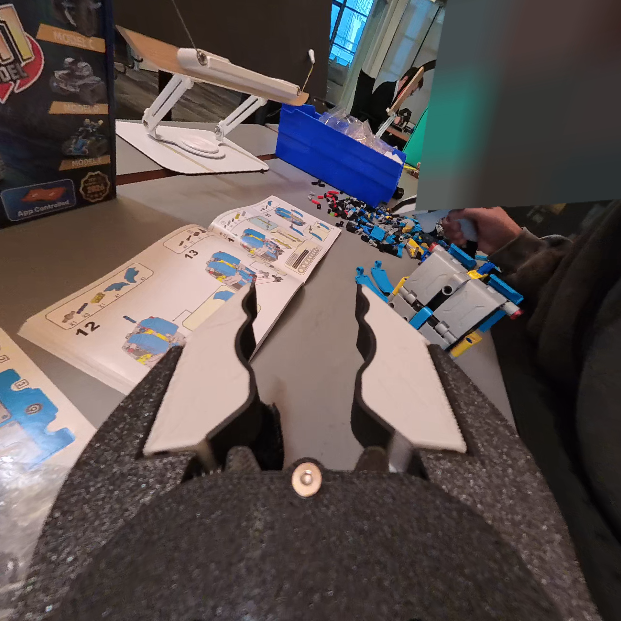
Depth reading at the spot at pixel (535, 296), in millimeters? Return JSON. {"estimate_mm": 401}
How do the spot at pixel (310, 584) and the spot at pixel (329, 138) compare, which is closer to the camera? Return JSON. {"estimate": "spot at pixel (310, 584)"}
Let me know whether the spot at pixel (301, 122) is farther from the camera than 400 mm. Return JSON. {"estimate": true}
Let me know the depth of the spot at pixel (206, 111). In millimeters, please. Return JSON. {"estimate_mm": 3019}
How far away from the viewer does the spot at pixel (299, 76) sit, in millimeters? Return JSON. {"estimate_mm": 440}
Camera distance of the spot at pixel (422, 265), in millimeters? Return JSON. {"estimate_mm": 195}
